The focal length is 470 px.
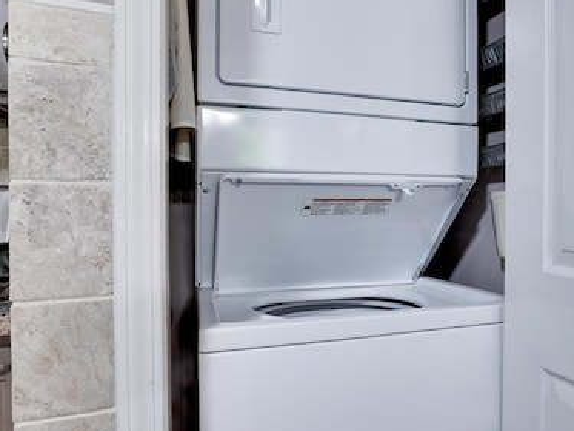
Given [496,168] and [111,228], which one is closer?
[111,228]

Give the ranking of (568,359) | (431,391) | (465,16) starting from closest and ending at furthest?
(568,359), (431,391), (465,16)

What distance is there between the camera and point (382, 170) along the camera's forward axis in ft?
4.73

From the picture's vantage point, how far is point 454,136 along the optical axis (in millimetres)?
1499

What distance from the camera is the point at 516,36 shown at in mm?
1179

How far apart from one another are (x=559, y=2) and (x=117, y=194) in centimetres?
108

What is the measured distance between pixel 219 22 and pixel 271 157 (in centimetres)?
39

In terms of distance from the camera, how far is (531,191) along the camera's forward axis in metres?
1.12

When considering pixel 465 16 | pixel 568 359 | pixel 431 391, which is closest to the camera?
pixel 568 359

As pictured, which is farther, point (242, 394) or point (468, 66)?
point (468, 66)

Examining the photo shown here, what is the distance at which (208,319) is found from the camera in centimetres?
118

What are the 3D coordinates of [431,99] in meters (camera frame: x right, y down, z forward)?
(0.48, -0.39, 1.49)

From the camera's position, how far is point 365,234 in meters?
1.62

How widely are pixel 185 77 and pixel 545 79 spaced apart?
0.89 meters

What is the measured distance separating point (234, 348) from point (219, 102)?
66 cm

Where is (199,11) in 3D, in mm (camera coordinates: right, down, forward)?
(-225, -549, 1318)

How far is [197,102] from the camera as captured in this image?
1.32 m

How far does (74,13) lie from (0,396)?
869 millimetres

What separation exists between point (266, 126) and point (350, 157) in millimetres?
265

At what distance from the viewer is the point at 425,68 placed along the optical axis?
58.1 inches

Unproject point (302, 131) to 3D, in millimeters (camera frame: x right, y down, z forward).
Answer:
(52, -246, 1383)

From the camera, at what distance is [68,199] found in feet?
3.37

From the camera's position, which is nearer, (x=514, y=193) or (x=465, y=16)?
(x=514, y=193)
